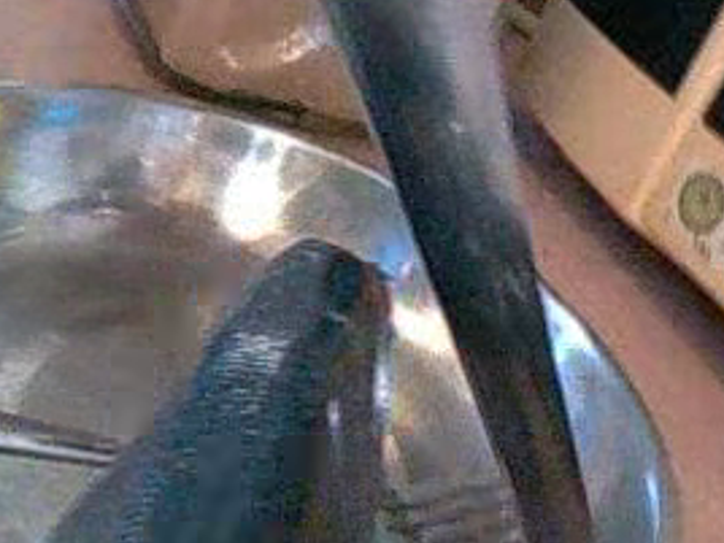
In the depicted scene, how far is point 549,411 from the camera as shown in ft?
0.28

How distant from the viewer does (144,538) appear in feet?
0.21

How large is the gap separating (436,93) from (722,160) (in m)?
0.28

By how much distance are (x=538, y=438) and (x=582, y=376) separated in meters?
0.16

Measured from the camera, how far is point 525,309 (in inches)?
2.95

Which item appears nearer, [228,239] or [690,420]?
[228,239]

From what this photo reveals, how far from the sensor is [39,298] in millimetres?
238

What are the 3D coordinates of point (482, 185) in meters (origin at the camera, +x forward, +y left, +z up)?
(0.068, -0.008, 0.005)

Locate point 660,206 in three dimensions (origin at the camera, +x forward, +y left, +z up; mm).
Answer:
(344, -97, 21)

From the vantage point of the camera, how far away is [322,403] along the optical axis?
7.5cm

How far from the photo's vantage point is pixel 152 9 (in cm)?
35.5

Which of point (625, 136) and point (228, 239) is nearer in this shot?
point (228, 239)

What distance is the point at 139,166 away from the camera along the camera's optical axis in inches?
10.29

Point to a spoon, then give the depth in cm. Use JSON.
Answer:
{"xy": [420, 87], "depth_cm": 6.4}

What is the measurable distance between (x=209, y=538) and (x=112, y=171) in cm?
20.4

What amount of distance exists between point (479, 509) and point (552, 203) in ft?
0.59

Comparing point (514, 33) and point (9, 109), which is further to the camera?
point (514, 33)

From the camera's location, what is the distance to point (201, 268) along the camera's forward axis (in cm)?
26.1
